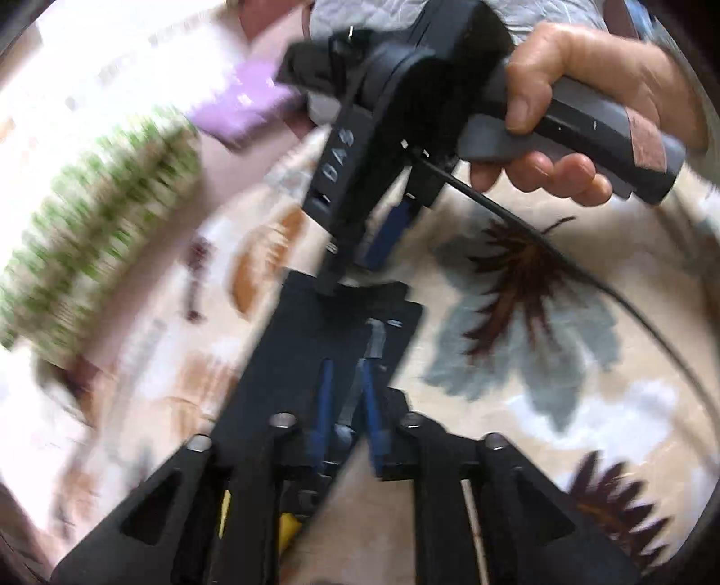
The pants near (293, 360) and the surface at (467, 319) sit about 4.4 inches from each other.
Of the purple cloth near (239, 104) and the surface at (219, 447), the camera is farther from the purple cloth near (239, 104).
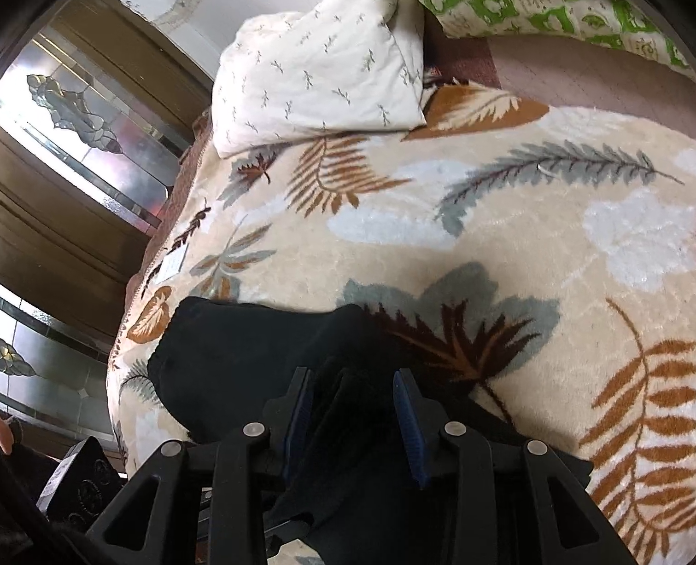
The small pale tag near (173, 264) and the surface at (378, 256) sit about 14.9 inches from each other.
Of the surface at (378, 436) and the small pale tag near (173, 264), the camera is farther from the small pale tag near (173, 264).
